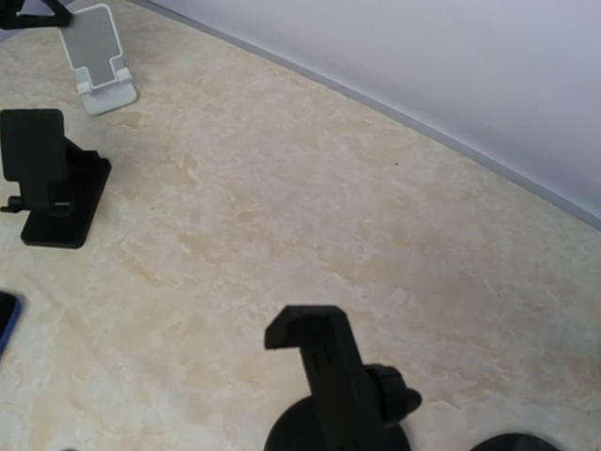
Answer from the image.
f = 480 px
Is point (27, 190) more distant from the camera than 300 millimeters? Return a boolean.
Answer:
True
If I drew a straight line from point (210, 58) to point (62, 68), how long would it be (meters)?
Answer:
It's about 0.215 meters.
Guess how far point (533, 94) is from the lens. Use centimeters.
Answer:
Roughly 46.1 centimeters from the viewpoint.
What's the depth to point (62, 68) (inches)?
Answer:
Maybe 24.4 inches.
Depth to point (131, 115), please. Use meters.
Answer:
The camera is 0.560 meters from point (131, 115).
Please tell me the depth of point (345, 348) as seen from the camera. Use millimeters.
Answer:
Depth: 169 millimeters.
